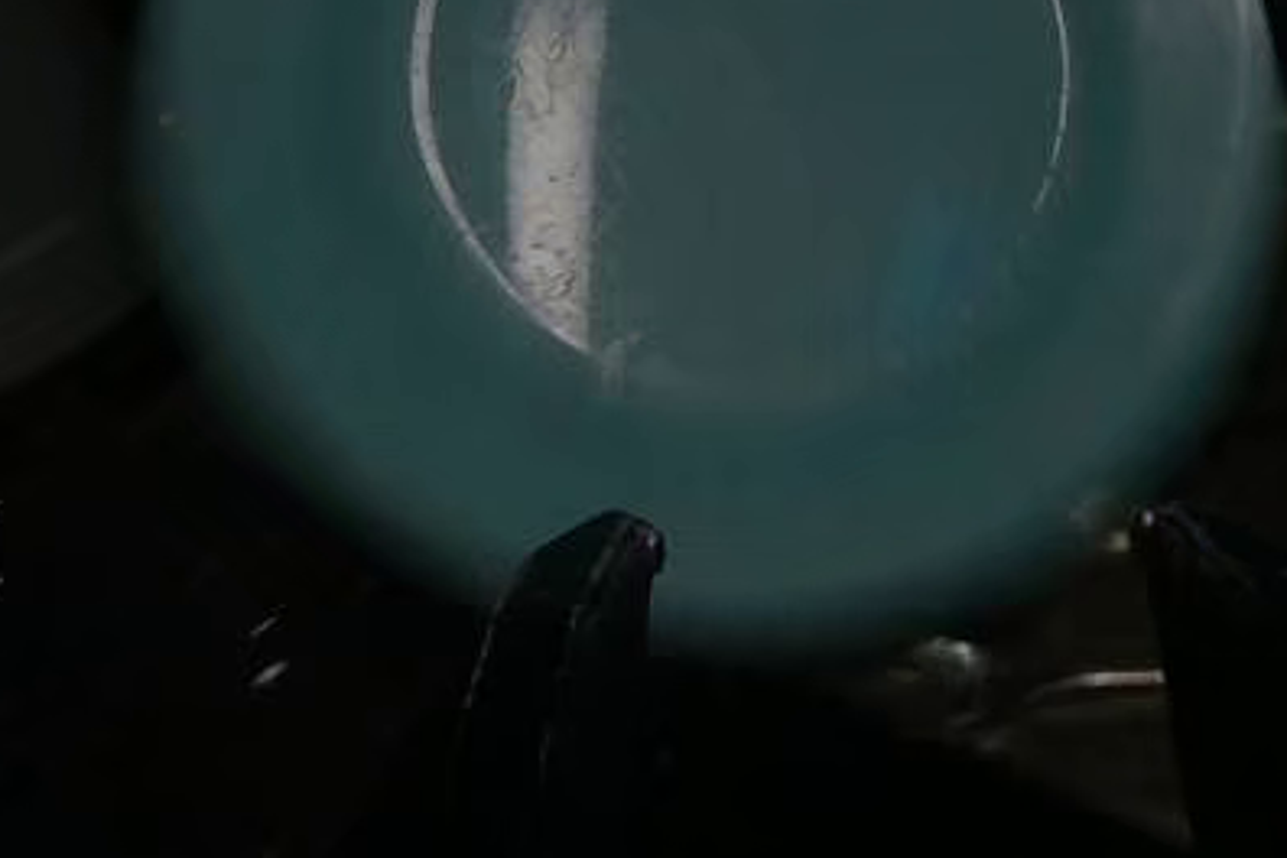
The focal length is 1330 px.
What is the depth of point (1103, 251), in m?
0.224
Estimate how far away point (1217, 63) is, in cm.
22.8
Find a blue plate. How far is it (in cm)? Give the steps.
Pixel: (677, 131)
Edges: (152, 157), (1271, 91)
Span in the image = sqrt((1271 - 152)**2 + (157 - 91)**2) = 1121 px
Actual span ~ 19.0 cm
Distance from the camera = focal length * actual span / span in the image = 1330 * 19.0 / 1121 = 22.5 cm
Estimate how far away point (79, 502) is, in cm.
26.5
